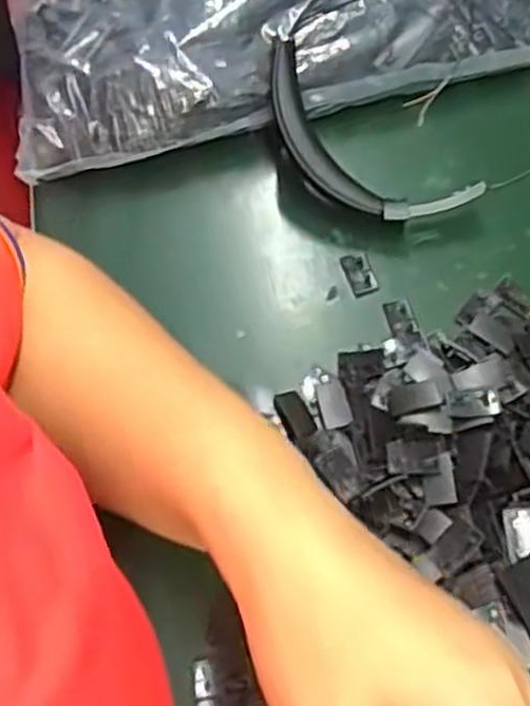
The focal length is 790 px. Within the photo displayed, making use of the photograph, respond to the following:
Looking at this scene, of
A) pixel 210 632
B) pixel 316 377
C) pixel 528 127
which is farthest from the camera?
pixel 528 127

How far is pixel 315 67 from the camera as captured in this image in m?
0.469

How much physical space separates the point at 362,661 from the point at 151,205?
0.336 m

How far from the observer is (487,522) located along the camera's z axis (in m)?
0.380

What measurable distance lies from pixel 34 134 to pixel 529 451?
0.326 meters

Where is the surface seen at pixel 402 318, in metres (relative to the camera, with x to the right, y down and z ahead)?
(0.077, -0.020, 0.443)

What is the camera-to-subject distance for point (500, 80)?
0.512m

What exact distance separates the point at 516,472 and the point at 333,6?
0.284 metres

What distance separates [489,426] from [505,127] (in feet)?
0.695

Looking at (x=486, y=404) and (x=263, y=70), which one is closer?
(x=486, y=404)

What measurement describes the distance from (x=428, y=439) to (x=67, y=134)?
27.0 cm

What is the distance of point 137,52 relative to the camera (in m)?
0.443

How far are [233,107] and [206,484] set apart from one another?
0.276m

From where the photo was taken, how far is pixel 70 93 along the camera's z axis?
0.453 meters

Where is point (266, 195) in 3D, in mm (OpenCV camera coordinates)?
(1, -99, 488)

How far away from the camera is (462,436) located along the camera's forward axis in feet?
1.301

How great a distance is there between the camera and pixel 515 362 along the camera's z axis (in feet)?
1.385

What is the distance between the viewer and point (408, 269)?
0.459m

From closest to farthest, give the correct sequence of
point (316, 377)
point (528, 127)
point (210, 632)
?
point (210, 632), point (316, 377), point (528, 127)

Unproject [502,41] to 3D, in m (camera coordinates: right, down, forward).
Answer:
(0.150, -0.197, 0.481)

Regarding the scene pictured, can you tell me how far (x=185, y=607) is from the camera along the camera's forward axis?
1.250 ft

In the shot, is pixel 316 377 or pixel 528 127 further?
pixel 528 127

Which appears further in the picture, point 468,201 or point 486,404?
point 468,201
